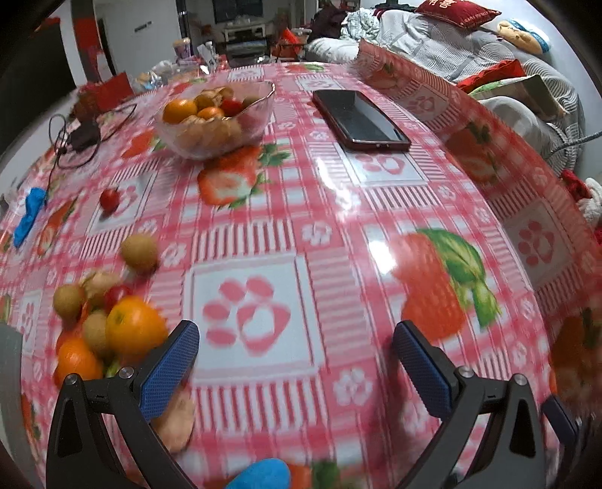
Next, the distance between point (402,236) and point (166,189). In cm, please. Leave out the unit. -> 19.2
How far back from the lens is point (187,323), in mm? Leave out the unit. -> 99
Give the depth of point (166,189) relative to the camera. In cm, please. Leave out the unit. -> 17.3
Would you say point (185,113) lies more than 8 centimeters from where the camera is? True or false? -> True.
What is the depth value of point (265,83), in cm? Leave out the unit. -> 19.0
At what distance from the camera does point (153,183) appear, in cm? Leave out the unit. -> 18.0
